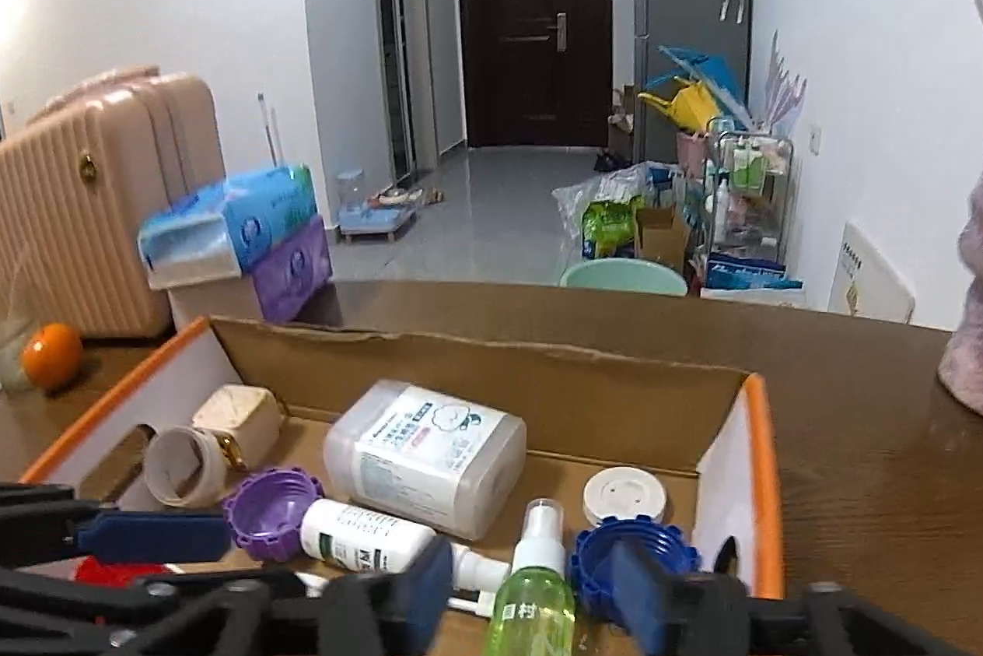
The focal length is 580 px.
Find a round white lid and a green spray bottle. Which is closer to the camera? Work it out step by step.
Round white lid: at (623, 492), depth ~ 27.9 cm
Green spray bottle: at (530, 628), depth ~ 19.8 cm
Depths: 19.8 < 27.9
Closer: green spray bottle
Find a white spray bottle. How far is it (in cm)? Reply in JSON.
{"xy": [367, 539], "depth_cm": 23.6}
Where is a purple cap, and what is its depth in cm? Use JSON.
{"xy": [271, 508], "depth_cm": 27.0}
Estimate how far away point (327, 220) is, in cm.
265.7
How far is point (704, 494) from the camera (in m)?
0.27
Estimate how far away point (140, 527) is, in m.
0.16
